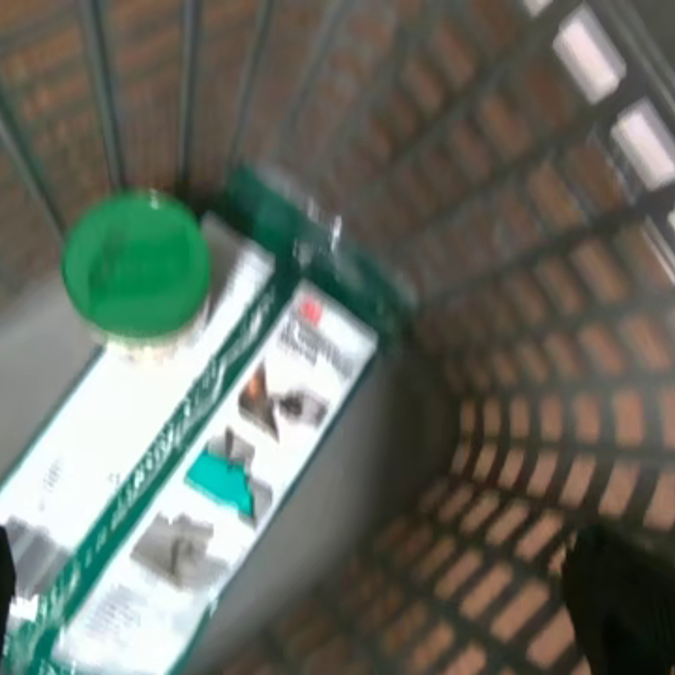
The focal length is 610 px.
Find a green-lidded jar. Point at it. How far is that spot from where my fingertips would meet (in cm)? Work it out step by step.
Where the fingertips would meet: at (281, 553), depth ~ 9.5 cm
Green-lidded jar: at (135, 255), depth ~ 27.4 cm
Ahead = object depth - fingertip depth = 27.4 - 9.5 = 17.9 cm
Right of the fingertips ~ -6.7 cm
Down from the fingertips ~ -7.1 cm
Straight-line distance = sqrt(ahead**2 + right**2 + down**2) = sqrt(17.9**2 + (-6.7)**2 + (-7.1)**2) = 20.4 cm
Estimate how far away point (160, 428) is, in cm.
33.8
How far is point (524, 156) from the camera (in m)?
0.237
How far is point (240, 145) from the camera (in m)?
0.340
